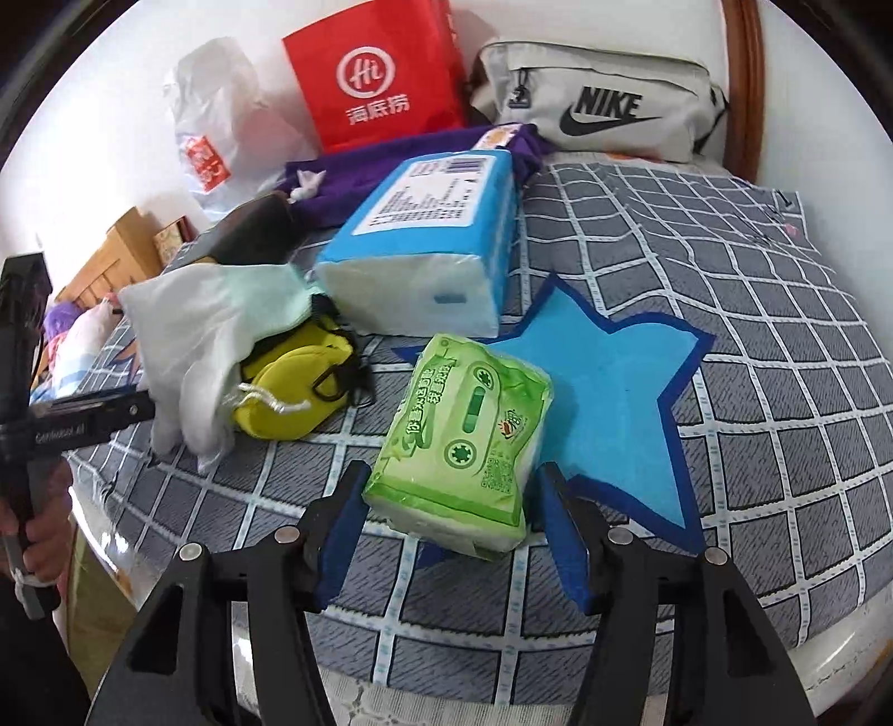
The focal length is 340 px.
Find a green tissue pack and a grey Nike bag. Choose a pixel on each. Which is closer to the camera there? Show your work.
Green tissue pack: pixel (457, 457), depth: about 10.8 cm
Grey Nike bag: pixel (541, 89), depth: about 31.5 cm
Compare the depths: 10.8 < 31.5
Answer: green tissue pack
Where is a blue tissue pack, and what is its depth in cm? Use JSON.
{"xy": [419, 261], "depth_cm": 14.7}
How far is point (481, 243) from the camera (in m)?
0.144
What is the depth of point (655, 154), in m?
0.333
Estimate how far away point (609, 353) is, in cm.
15.3
